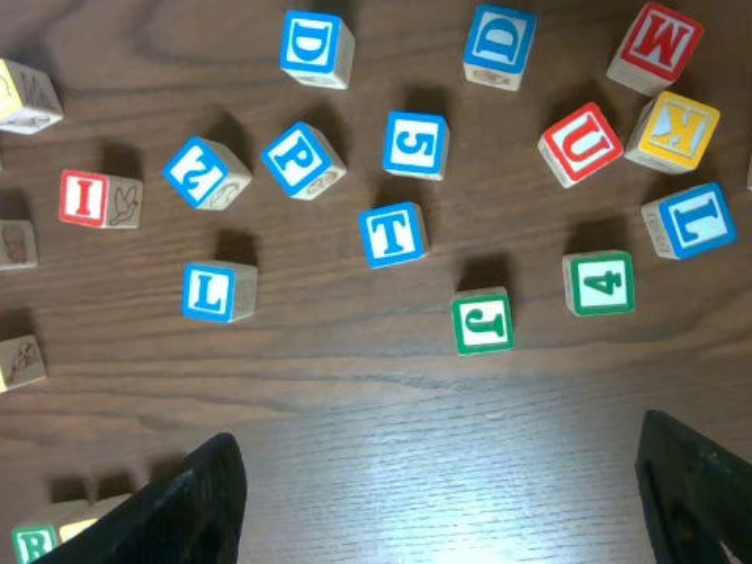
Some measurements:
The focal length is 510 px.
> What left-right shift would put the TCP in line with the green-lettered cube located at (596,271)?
8.5cm to the right or so.
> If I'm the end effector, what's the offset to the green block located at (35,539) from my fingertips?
It's 24.4cm to the left, 20.7cm down and 14.5cm forward.
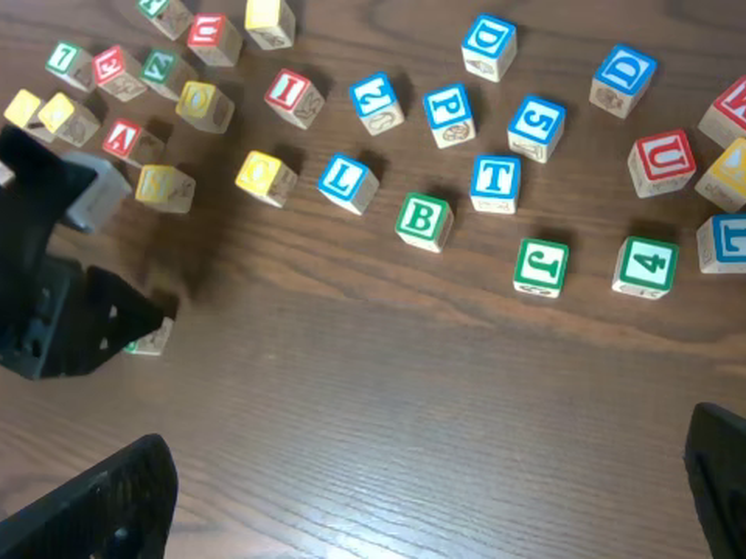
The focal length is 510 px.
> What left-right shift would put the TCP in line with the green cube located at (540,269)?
7.9cm to the right or so.
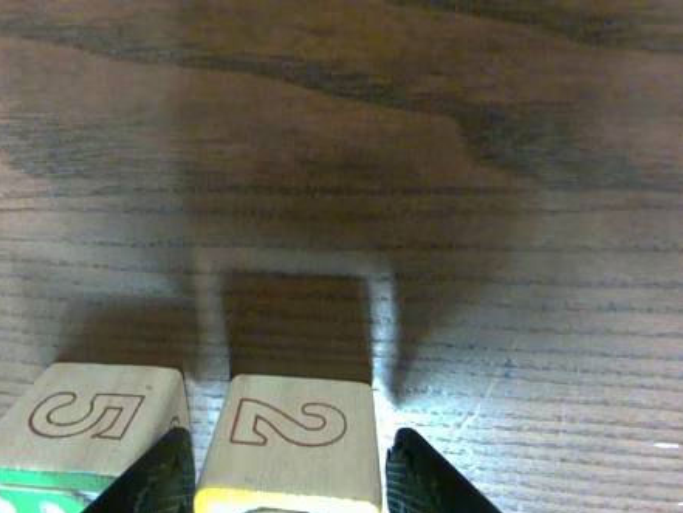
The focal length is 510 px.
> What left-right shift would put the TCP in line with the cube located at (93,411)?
3.4cm to the left or so.
